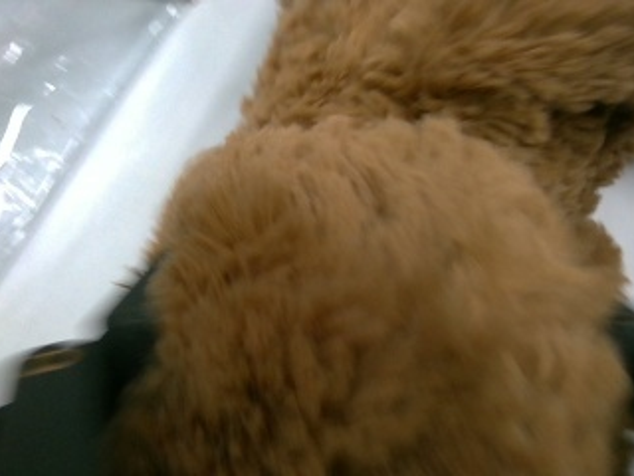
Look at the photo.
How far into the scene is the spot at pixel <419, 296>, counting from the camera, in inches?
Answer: Measured from the camera, the spot at pixel <419, 296> is 2.6 in away.
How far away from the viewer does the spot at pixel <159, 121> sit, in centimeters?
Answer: Looking through the camera, the spot at pixel <159, 121> is about 23.6 cm away.
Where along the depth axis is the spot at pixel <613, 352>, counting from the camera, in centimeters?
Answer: The distance from the camera to the spot at pixel <613, 352> is 6.9 cm.
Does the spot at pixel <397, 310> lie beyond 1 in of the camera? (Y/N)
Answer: Y
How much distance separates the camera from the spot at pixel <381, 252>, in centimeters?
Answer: The spot at pixel <381, 252> has a depth from the camera of 6.9 cm.
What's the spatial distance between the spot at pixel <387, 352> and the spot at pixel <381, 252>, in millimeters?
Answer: The distance separating the spot at pixel <387, 352> and the spot at pixel <381, 252> is roughly 16 mm.
